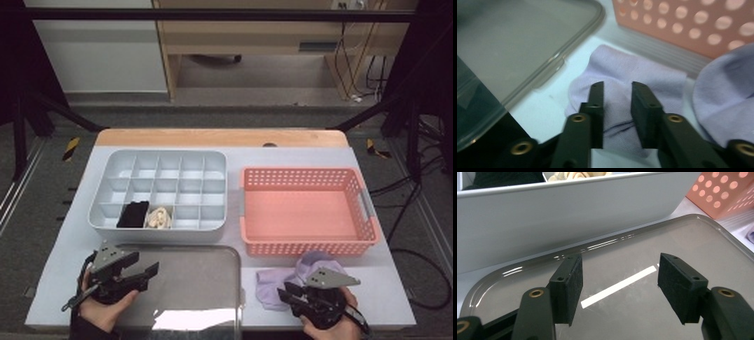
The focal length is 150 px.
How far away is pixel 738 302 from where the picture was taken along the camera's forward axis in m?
0.060

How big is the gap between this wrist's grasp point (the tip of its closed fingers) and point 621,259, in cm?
5.4

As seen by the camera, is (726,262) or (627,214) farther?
(726,262)

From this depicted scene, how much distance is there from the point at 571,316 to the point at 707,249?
0.654 feet

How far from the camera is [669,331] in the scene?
129mm

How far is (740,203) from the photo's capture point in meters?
0.227

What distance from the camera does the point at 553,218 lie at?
0.397 feet

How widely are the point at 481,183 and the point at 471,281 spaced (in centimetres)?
8.1

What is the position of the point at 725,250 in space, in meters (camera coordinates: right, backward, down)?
(0.161, -0.200, -0.007)

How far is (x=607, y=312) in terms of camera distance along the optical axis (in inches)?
5.12

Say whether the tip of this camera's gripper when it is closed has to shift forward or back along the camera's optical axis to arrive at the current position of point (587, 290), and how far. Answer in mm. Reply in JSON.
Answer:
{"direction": "forward", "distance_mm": 26}

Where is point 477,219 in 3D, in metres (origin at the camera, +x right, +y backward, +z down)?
(-0.079, -0.093, -0.023)

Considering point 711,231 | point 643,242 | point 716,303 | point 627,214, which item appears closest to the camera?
point 716,303

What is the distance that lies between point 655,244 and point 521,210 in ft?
0.483

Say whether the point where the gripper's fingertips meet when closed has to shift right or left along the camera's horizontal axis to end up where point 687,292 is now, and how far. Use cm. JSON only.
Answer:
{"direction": "right", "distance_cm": 2.9}

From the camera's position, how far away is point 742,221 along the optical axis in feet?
0.821

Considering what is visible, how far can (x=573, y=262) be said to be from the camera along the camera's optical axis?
0.083 meters

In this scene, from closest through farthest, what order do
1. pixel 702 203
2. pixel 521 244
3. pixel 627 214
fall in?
pixel 521 244 → pixel 627 214 → pixel 702 203

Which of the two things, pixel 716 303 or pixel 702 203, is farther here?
pixel 702 203

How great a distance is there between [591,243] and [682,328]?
0.393 feet

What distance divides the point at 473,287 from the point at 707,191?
313 millimetres

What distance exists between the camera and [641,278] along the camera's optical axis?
15.5 cm

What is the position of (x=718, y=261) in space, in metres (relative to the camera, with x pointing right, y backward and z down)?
(0.141, -0.187, 0.007)

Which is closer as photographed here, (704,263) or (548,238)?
(548,238)

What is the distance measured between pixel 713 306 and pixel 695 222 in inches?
7.88

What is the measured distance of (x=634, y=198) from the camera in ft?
0.481

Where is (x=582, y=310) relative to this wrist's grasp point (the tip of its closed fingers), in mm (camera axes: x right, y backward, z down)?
(-30, -16, 40)
